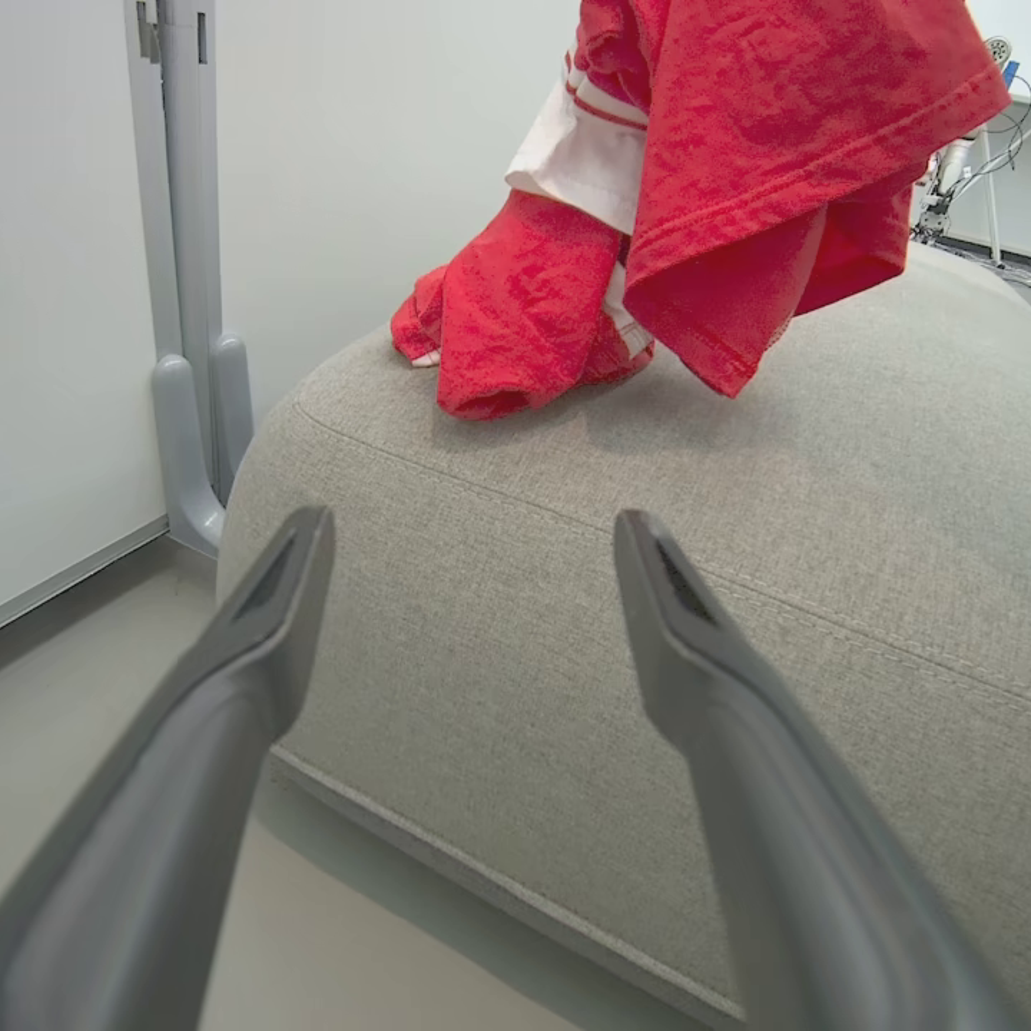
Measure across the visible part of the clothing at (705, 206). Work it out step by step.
Real span: about 16.9 cm
Endpoints: (543, 109), (850, 293)
Span in pixels = sqrt((850 - 543)^2 + (293 - 109)^2) = 358 px
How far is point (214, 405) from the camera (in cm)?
68.4
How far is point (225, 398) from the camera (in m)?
0.681
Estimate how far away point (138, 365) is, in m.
0.588
